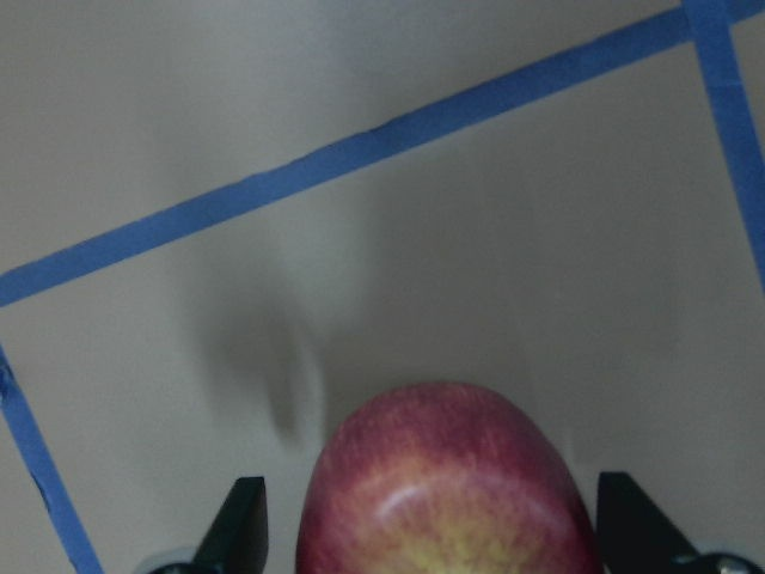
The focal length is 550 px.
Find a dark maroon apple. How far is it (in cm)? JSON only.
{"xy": [439, 481], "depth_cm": 13.1}
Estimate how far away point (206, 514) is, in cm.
17.5
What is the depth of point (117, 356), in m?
0.17
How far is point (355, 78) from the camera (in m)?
0.15
